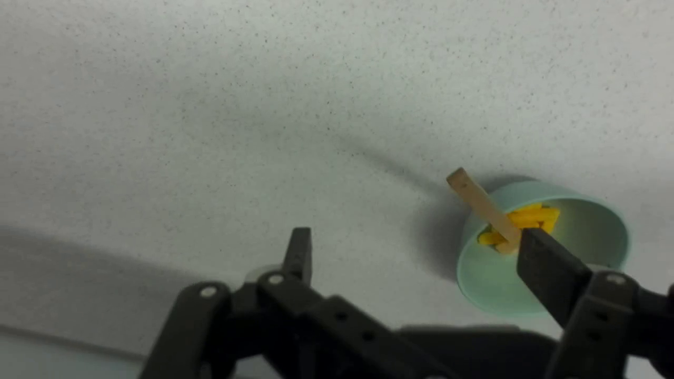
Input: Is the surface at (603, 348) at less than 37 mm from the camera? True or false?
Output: False.
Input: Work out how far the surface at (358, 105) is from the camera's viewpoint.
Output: Approximately 38.3 cm.
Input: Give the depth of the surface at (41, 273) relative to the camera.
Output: Maybe 47.6 cm.
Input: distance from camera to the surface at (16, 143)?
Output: Close to 41.1 cm.
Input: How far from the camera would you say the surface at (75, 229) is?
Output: That's 47.4 cm.
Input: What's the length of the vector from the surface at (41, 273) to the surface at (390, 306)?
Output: Straight line: 44.9 cm.
